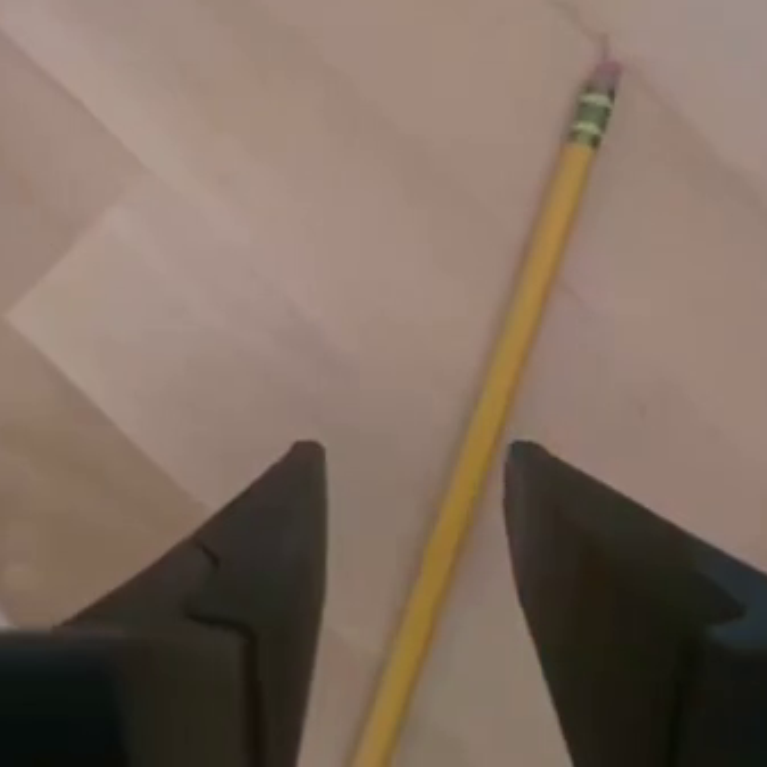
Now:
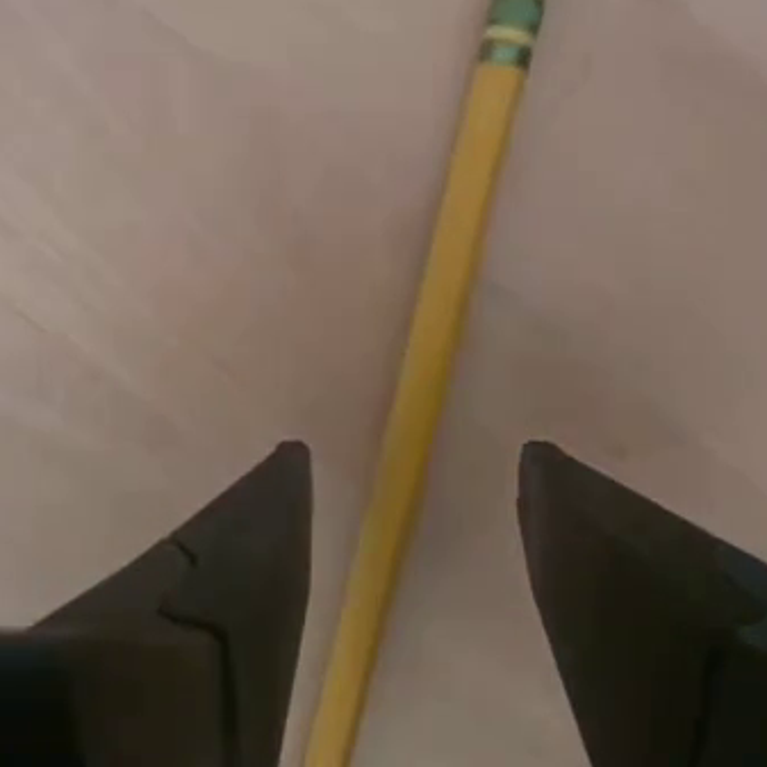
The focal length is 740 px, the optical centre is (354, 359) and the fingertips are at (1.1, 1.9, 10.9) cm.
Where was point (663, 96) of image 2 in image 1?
[682, 180]
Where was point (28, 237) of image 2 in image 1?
[259, 228]
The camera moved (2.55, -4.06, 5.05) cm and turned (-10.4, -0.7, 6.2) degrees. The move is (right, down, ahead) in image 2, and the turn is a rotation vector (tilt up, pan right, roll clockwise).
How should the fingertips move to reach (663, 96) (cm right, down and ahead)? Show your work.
In image 1: (682, 180)
Lens distortion: small
Corrected for the turn = (682, 180) rotated by (10.4, 0.7, -6.2) degrees = (685, -10)
Parallax in y = -10 − 96 = -106 px
Pixels from centre = -10 − 359 = -369 px
Depth = (focal length × move down − pixels from centre × move ahead) / parallax = (740 × (-4.06) − (-369) × 5.05) / (-106) = (-3004.4 − (-1863.45)) / (-106) = -1140.95 / (-106) = 10.8 cm
Right of the camera = (x − centre x) × depth / focal length = (663 − 354) × 10.8 / 740 = 4.5 cm
Down from the camera = (y − centre y) × depth / focal length = (96 − 359) × 10.8 / 740 = -3.8 cm
Offset = (right, down, depth) − fingertips = (4.5, -3.8, 10.8) − (1.1, 1.9, 10.9) = (3.4, -5.7, -0.1) cm
Between the fingers? no
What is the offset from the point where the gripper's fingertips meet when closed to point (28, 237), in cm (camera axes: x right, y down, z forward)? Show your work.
In image 1: (259, 228)
Lens distortion: small
Corrected for the turn = (259, 228) rotated by (10.4, 0.7, -6.2) degrees = (242, 95)
Parallax in x = 242 − 28 = 214 px
Pixels from centre = 242 − 354 = -112 px
Depth = (focal length × move right − pixels from centre × move ahead) / parallax = (740 × 2.55 − (-112) × 5.05) / 214 = (1887 − (-565.6)) / 214 = 2452.6 / 214 = 11.5 cm
Right of the camera = (x − centre x) × depth / focal length = (28 − 354) × 11.5 / 740 = -5.1 cm
Down from the camera = (y − centre y) × depth / focal length = (237 − 359) × 11.5 / 740 = -1.9 cm
Offset = (right, down, depth) − fingertips = (-5.1, -1.9, 11.5) − (1.1, 1.9, 10.9) = (-6.2, -3.8, 0.6) cm
Between the fingers? no
